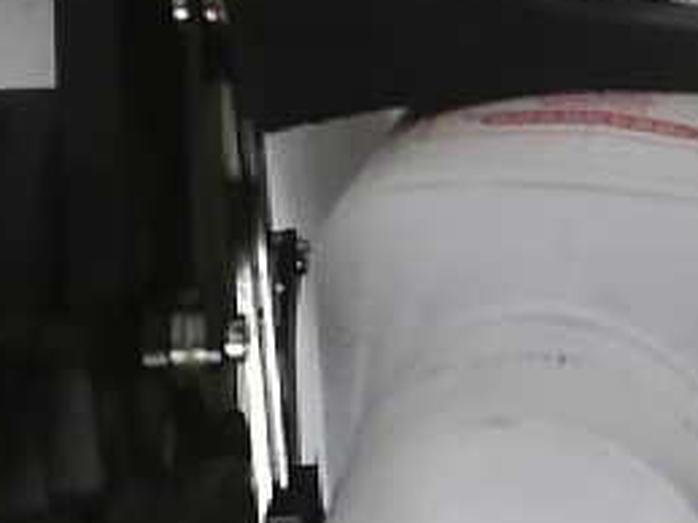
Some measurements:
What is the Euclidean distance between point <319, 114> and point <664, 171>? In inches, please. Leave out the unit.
1.7
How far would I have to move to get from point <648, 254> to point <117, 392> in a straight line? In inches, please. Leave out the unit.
2.4
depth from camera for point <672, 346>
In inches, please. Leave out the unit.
4.7
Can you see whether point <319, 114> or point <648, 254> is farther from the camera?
point <319, 114>
